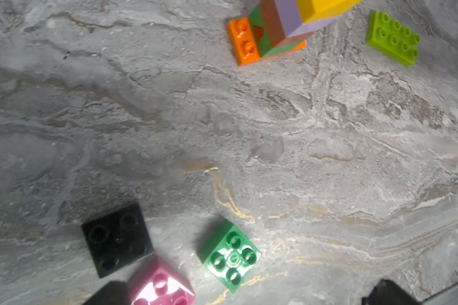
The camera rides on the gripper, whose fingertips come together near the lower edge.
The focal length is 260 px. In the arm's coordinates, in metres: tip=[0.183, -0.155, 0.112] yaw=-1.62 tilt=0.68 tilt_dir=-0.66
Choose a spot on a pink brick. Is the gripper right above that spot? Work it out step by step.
Pink brick: at (162, 294)
Spot straight below the gripper: (190, 231)
Gap right in the image ≈ -0.022 m
Gap up in the image ≈ -0.029 m
Image right, in the arm's axes = (cos(yaw), sin(yaw)) = (cos(-1.62), sin(-1.62)) = (-0.049, -0.999)
Image up, in the arm's axes = (-sin(yaw), cos(yaw)) = (0.999, -0.049)
Move = gap right * image right + gap up * image up = -0.022 * (-0.049, -0.999) + (-0.029) * (0.999, -0.049) = (-0.028, 0.023) m
Goal = tip + move = (0.183, -0.155) + (-0.028, 0.023) = (0.155, -0.132) m
Distance to move = sqrt((-0.028)^2 + 0.023^2) = 0.036 m
Lined up (within 0.02 m)? 0.036 >= 0.02, so no
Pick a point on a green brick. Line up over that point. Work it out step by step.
Green brick: at (391, 38)
Spot straight below the gripper: (190, 231)
Gap right in the image ≈ 0.192 m
Gap up in the image ≈ 0.164 m
Image right, in the arm's axes = (cos(yaw), sin(yaw)) = (cos(-1.62), sin(-1.62)) = (-0.049, -0.999)
Image up, in the arm's axes = (-sin(yaw), cos(yaw)) = (0.999, -0.049)
Move = gap right * image right + gap up * image up = 0.192 * (-0.049, -0.999) + 0.164 * (0.999, -0.049) = (0.154, -0.200) m
Goal = tip + move = (0.183, -0.155) + (0.154, -0.200) = (0.337, -0.355) m
Distance to move = sqrt(0.154^2 + (-0.200)^2) = 0.252 m
Lined up before moving (within 0.02 m)? 0.252 >= 0.02, so no
